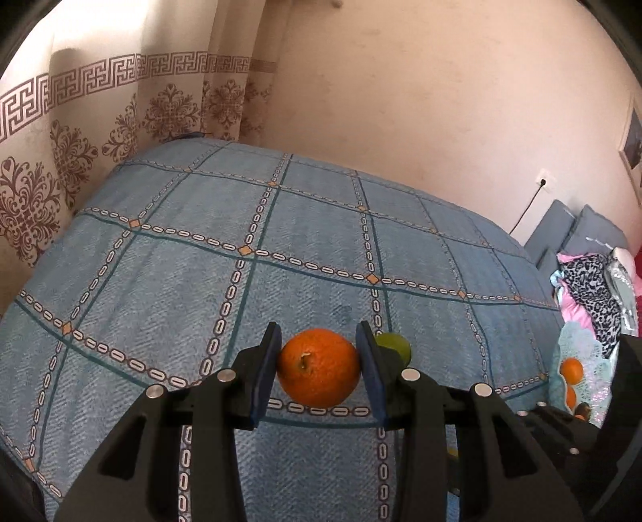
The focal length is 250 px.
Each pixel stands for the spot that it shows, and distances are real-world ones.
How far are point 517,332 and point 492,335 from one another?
5.9 cm

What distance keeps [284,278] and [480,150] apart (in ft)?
3.976

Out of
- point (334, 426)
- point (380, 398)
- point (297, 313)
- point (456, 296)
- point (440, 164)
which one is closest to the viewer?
point (380, 398)

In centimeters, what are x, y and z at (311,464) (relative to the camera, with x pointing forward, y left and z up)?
(11.7, 0.4, -12.4)

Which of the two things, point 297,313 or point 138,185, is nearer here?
point 297,313

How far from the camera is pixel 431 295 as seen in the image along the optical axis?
0.829ft

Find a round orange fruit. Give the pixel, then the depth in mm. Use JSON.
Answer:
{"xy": [319, 368], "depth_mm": 97}

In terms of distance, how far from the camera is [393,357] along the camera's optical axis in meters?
0.092

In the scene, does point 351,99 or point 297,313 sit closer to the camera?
point 297,313

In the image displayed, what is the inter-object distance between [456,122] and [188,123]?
105.2 centimetres

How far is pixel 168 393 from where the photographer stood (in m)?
0.067

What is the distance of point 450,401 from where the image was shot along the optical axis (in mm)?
67

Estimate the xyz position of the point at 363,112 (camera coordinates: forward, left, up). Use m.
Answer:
(0.883, -0.192, 0.644)

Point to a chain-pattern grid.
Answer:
(321, 225)

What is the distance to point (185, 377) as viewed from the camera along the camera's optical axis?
0.132 meters

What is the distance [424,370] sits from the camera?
0.608ft

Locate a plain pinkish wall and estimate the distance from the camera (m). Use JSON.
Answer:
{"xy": [441, 100], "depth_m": 0.792}

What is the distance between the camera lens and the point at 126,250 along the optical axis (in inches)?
7.02

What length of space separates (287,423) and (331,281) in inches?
5.21

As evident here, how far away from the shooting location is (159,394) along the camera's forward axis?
6.3cm
